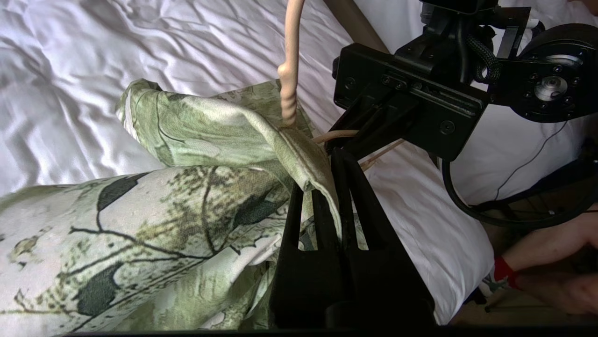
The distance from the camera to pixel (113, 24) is 448 millimetres.
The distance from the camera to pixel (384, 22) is 1191 millimetres.
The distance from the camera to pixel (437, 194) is 585 millimetres.
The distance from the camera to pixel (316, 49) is 608 millimetres.
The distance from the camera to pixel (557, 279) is 1104 millimetres.
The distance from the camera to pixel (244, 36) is 538 millimetres.
